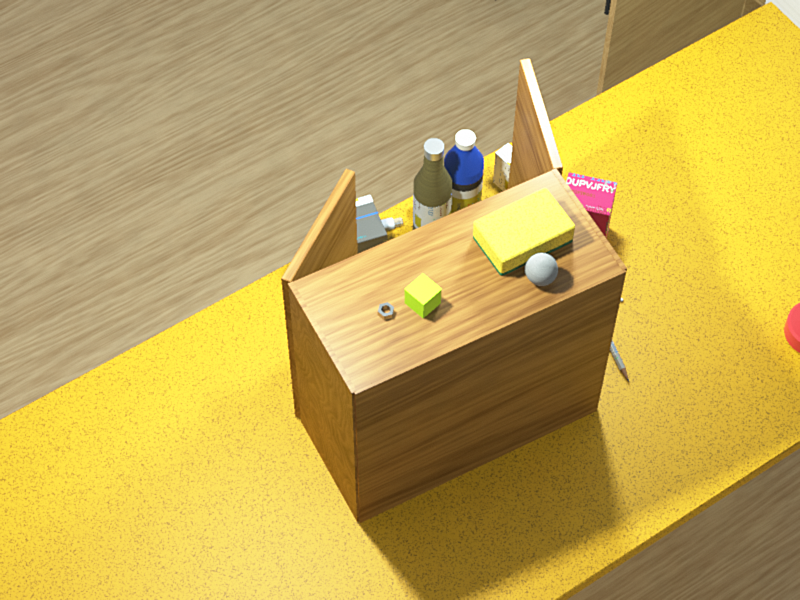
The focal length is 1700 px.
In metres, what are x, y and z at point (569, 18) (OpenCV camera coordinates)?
(0.392, -0.650, 3.917)

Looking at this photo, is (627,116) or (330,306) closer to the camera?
(330,306)

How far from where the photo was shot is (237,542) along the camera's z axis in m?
2.447

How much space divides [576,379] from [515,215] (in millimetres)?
313

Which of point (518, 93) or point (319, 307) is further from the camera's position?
point (518, 93)

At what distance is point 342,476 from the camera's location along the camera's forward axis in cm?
242.5

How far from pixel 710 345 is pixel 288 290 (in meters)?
0.738

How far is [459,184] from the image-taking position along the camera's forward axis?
264.6 centimetres

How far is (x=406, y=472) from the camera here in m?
2.403

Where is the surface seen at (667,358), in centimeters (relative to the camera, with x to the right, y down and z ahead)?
(41.3, 9.0, 261.5)

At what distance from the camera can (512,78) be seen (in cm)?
382.1

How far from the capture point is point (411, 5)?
393.7 cm

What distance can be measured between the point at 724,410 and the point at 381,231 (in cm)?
58.7

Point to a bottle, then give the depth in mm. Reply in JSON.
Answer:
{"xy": [431, 186], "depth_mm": 2592}

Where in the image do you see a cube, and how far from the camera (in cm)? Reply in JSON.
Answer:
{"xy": [423, 295], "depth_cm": 218.1}

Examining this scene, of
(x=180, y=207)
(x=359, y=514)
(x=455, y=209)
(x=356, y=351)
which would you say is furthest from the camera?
(x=180, y=207)

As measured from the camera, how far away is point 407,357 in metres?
2.170

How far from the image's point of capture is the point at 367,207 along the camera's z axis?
103.19 inches

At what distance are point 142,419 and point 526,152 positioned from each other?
2.299 feet
